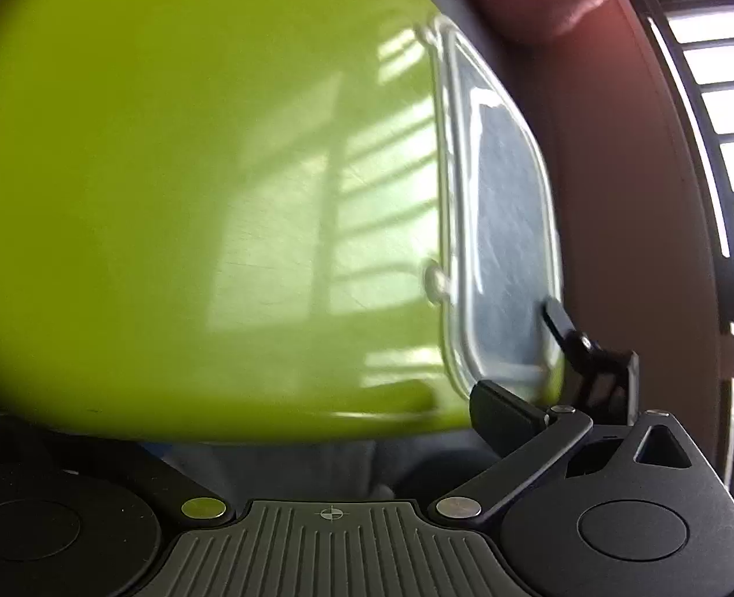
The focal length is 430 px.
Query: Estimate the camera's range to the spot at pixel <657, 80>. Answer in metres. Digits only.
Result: 0.626
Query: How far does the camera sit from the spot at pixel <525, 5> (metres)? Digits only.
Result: 0.649
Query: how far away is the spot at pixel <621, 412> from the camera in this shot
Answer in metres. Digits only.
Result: 0.261
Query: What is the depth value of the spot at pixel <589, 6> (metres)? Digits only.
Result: 0.592
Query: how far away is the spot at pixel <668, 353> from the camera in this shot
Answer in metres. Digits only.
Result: 0.553
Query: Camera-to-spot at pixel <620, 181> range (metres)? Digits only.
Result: 0.648
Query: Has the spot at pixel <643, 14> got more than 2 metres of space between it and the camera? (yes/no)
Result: No.
